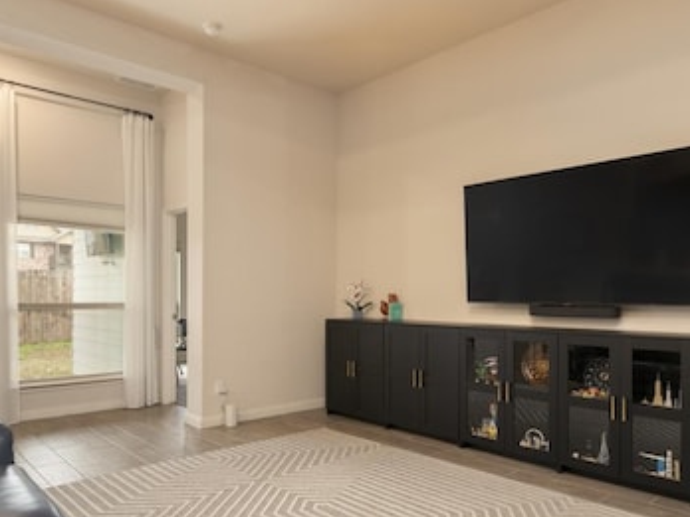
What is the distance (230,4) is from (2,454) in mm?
3275

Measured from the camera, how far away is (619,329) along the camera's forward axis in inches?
141

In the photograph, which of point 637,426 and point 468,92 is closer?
point 637,426

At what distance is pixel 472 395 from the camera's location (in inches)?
162

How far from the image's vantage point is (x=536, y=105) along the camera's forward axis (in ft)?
13.8

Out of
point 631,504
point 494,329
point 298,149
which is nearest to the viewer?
point 631,504

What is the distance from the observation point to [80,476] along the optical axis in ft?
11.4

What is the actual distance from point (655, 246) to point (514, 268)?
957 millimetres

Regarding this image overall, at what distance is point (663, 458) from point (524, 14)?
3234 mm

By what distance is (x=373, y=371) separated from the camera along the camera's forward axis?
4821 millimetres

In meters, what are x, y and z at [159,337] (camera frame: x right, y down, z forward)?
(-1.96, 0.85, 5.80)

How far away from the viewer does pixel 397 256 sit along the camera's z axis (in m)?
5.14

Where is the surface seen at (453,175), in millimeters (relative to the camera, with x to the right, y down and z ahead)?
(919, -693, 4741)

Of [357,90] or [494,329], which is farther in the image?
[357,90]

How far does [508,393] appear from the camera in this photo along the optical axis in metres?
3.84

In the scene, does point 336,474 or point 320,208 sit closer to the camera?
point 336,474

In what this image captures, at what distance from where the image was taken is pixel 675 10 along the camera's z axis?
11.6 feet

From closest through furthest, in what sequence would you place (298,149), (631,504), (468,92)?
(631,504), (468,92), (298,149)

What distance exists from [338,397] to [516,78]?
3.14 metres

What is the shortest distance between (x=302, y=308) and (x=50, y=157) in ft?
9.06

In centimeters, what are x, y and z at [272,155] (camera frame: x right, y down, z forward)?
(-69, -96, 532)

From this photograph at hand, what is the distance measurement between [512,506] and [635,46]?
301 centimetres

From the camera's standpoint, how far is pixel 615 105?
3.78 metres
